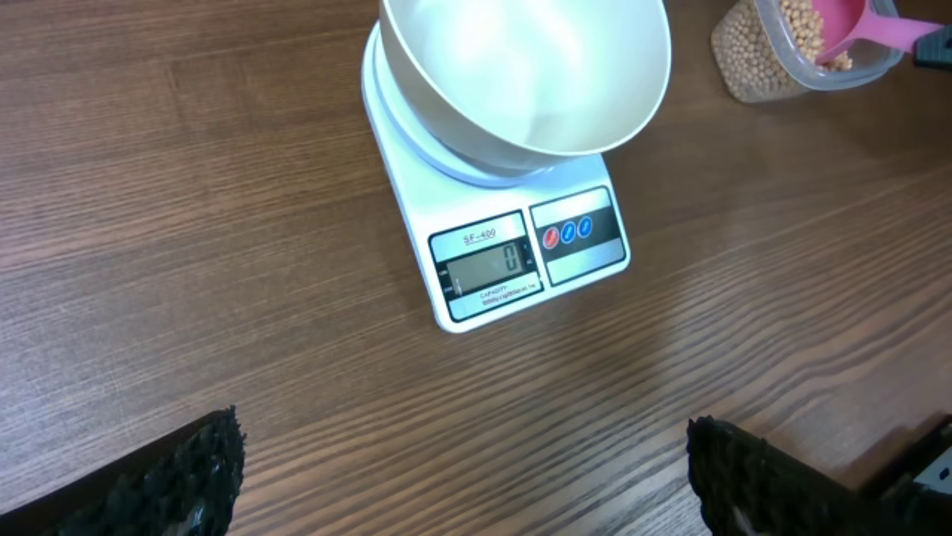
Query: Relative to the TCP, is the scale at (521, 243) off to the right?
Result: Yes
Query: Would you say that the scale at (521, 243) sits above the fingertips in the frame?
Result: Yes
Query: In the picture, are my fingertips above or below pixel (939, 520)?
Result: Above
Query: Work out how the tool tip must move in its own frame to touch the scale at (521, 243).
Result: Right by 2.9 centimeters, then down by 5.0 centimeters, then forward by 21.7 centimeters
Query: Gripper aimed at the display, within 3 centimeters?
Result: No
